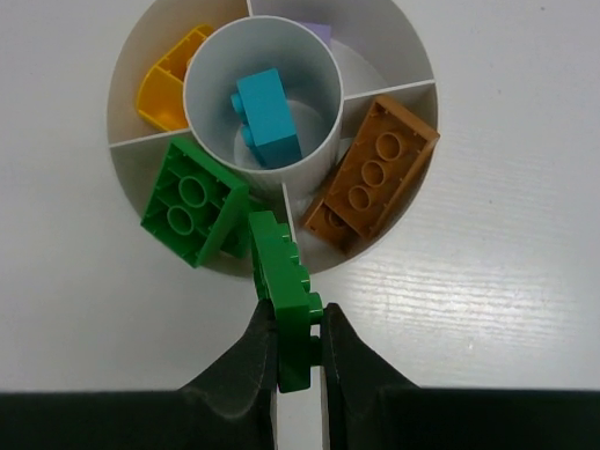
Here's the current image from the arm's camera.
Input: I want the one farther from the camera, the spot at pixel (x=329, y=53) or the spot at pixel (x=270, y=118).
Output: the spot at pixel (x=270, y=118)
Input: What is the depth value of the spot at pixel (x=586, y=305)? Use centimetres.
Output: 27.8 cm
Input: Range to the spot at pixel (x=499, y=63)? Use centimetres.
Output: 29.2 cm
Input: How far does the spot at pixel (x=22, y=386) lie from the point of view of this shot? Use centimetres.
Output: 28.8 cm
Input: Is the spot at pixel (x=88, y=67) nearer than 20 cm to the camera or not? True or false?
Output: false
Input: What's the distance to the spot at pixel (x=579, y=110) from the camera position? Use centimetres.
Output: 28.8 cm
